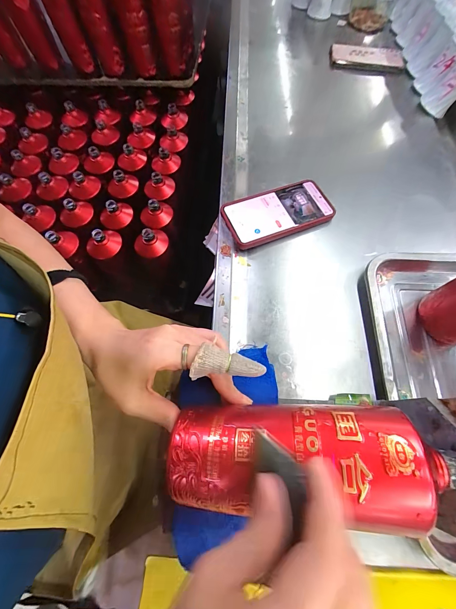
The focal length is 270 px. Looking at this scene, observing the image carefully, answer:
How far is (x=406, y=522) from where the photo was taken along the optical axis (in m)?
0.18

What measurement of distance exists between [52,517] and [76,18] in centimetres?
104.8

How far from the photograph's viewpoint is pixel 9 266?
0.712 ft

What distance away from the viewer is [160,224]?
0.65 meters

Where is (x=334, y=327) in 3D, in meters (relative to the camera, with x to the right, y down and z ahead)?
(0.540, 0.118, 1.370)

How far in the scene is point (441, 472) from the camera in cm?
19.3

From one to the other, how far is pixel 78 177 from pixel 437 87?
0.82 m

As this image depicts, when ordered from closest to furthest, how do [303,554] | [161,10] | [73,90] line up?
[303,554]
[161,10]
[73,90]

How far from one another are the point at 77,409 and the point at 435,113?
32.31 inches

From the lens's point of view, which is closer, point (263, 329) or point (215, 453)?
point (215, 453)

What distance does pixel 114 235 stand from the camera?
63.5cm

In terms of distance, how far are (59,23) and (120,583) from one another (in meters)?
1.21

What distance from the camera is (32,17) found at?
69.5 centimetres

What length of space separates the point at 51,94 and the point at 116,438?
3.417ft

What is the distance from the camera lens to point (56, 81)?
0.81 metres

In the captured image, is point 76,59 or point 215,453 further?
point 76,59

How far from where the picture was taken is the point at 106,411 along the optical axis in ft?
1.05

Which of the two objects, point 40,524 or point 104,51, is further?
point 104,51

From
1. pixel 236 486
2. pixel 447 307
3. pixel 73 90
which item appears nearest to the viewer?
pixel 236 486

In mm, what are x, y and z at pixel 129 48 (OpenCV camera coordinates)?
(-264, -683, 718)

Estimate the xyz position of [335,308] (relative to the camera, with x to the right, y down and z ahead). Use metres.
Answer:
(0.537, 0.018, 1.344)

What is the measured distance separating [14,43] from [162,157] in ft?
1.86

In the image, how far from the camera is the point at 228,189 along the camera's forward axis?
0.45 meters
